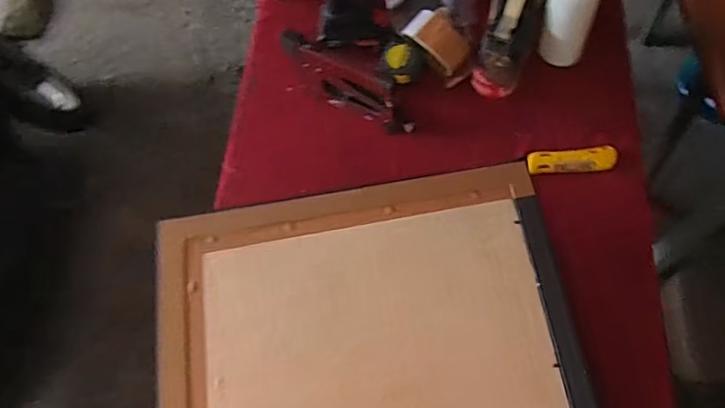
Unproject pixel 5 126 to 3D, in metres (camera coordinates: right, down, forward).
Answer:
(-0.826, -0.184, 1.433)

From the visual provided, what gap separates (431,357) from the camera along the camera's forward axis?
0.612 metres

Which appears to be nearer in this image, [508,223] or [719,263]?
[508,223]

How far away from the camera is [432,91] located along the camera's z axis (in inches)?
32.71

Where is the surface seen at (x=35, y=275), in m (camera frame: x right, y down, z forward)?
(-0.768, 0.169, 1.451)

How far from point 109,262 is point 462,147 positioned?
3.649 ft

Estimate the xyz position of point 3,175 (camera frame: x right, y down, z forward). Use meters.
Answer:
(-0.827, -0.068, 1.427)

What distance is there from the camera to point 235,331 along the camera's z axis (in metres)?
0.645

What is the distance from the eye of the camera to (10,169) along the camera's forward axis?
143.9 cm

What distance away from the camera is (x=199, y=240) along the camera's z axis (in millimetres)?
679

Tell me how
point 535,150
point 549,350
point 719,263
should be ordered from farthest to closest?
point 719,263
point 535,150
point 549,350

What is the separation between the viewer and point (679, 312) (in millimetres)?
1199

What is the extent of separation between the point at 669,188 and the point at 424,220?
904 millimetres

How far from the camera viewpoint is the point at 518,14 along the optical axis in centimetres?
74.8

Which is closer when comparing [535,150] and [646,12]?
[535,150]

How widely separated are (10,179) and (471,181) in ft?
4.008

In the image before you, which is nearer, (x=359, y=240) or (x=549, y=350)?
(x=549, y=350)

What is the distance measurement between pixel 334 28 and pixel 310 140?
0.636 ft

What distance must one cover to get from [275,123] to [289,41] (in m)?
0.136

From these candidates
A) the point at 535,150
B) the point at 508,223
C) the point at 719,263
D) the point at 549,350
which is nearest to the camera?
the point at 549,350

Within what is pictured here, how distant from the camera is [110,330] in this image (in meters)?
1.513

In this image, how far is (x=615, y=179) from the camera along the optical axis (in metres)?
0.727

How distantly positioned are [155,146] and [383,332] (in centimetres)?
122.0
